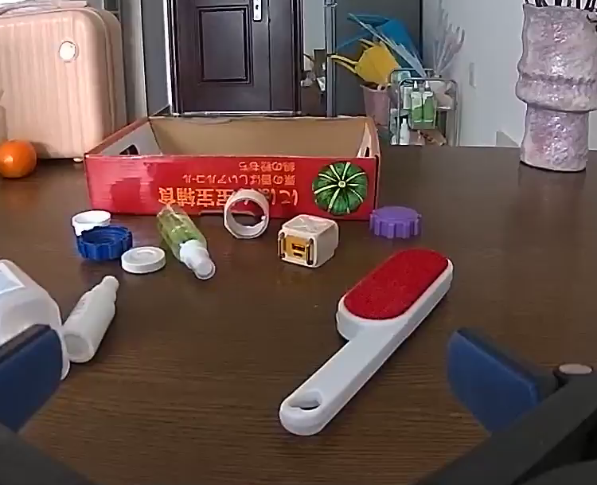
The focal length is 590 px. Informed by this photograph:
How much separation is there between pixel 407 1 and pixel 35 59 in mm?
2788

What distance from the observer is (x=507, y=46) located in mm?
1678

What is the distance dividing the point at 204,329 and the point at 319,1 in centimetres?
481.5

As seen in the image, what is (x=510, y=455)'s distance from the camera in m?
0.068

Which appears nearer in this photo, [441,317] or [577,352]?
[577,352]

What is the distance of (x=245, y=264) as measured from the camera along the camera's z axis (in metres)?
0.540

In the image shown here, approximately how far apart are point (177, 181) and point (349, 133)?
294mm

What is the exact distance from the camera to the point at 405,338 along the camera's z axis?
1.384ft

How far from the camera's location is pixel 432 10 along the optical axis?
282.0 centimetres

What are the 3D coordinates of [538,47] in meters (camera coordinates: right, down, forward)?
(0.348, -0.271, 0.768)

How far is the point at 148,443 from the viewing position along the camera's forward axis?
316mm

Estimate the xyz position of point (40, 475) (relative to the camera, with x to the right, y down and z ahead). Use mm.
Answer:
(-29, 27, 60)

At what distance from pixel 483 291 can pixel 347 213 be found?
19.6 cm

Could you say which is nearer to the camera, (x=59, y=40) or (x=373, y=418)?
(x=373, y=418)

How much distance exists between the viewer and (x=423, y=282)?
44.2cm

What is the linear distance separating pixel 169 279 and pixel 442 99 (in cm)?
199.7

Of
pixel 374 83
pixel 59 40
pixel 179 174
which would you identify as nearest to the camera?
pixel 179 174

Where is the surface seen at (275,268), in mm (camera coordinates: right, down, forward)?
(-21, 24, 531)

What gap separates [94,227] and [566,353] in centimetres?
44.1

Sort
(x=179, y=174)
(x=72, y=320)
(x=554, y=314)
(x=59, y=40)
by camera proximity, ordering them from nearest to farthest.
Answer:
(x=72, y=320)
(x=554, y=314)
(x=179, y=174)
(x=59, y=40)

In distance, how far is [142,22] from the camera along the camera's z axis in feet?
13.828

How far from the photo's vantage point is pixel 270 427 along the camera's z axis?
1.095 feet
